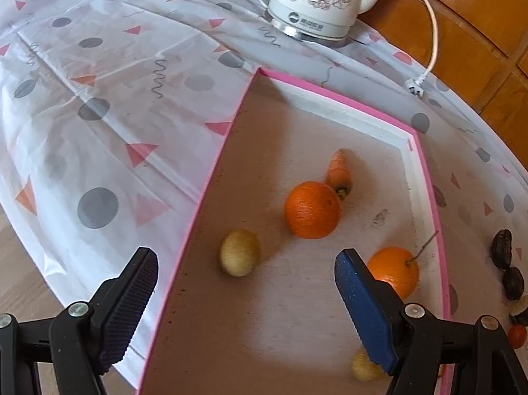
the small yellowish fruit at pixel (241, 247)_width - 2 centimeters
distance from camera to the small yellowish fruit at pixel (241, 247) - 16 centimeters
3D dist the pink-rimmed tray at pixel (248, 361) to the small yellowish fruit at pixel (241, 247) - 7 centimeters
